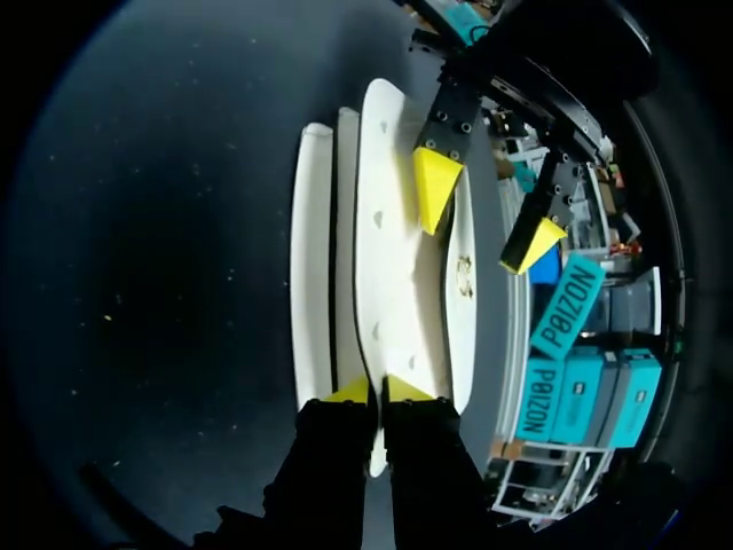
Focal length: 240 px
Input: the depth at point 288,342? (Unit: centimetres)
Output: 12.0
Input: Tell me which of point 330,300 and the bag near 383,230 sits nearer to the lens.
Output: bag near 383,230
Input: Point 575,241: less than 110 cm from camera? True or false?
Output: False
Input: distance from camera to point 462,156? (Unit: centimetres)
Output: 10.1
Input: Give an estimate of the distance between point 288,342 and the bag near 383,230. (Unit: centimetres)
Output: 7.5
Input: How far off is point 330,300 from point 529,453? (Unit: centimetres)
Output: 313.7
Input: I need the actual distance from point 422,107 to point 462,156, not the on-screen one. (Unit: centimetres)
Output: 21.1
Input: What depth would a depth sensor at the camera report for point 529,453? (Unit: centimetres)
Output: 188.5
